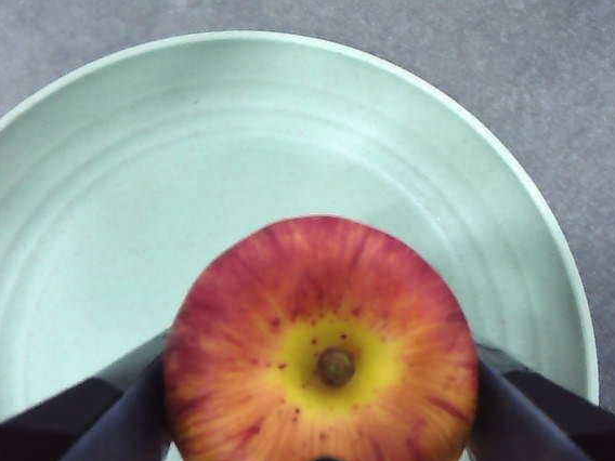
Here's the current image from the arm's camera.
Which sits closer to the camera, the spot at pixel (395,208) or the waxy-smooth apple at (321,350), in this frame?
waxy-smooth apple at (321,350)
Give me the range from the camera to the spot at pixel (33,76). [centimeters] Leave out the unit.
19.1
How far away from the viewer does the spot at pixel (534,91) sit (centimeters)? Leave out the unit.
19.0
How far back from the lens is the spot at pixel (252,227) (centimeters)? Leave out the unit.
17.3
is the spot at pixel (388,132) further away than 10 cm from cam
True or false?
True
